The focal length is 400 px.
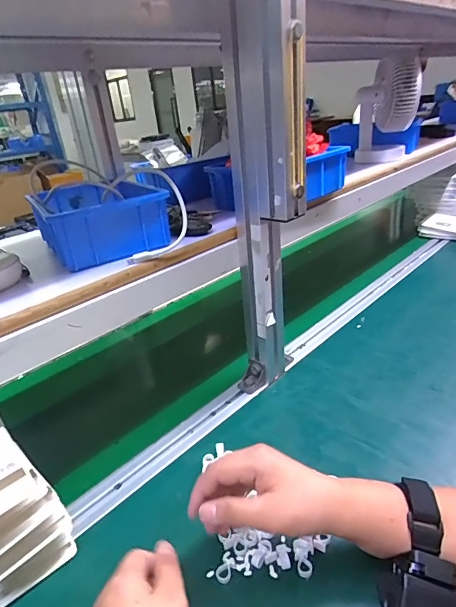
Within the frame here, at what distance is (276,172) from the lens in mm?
443

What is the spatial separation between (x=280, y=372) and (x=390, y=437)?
18.3 cm

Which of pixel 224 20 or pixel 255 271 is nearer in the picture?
pixel 224 20

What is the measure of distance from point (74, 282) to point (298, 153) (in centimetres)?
28.0

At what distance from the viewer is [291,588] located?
0.35m

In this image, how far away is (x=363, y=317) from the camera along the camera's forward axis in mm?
734

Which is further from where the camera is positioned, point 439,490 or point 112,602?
point 439,490

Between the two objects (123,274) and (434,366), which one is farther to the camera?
(434,366)

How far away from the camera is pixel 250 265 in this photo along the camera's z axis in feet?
1.74

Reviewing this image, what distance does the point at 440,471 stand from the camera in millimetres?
436

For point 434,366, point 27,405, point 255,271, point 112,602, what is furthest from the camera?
point 27,405

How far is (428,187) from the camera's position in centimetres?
107.2

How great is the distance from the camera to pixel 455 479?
0.43m

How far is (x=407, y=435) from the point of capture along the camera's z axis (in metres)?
0.48

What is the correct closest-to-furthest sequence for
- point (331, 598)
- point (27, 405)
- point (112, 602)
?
1. point (112, 602)
2. point (331, 598)
3. point (27, 405)

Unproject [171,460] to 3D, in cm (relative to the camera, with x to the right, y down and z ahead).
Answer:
(-6.8, 19.0, 48.8)

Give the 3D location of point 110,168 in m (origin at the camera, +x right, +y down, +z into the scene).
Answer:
(-0.209, -0.239, 0.714)

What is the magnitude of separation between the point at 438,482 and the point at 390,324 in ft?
1.03

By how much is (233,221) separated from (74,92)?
14.79 inches

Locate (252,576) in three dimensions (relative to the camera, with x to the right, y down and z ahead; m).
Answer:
(0.022, 0.243, 0.360)

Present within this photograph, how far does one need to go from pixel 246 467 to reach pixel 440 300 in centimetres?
59.5

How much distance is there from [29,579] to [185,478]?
169 millimetres

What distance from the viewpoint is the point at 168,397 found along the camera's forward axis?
953 millimetres
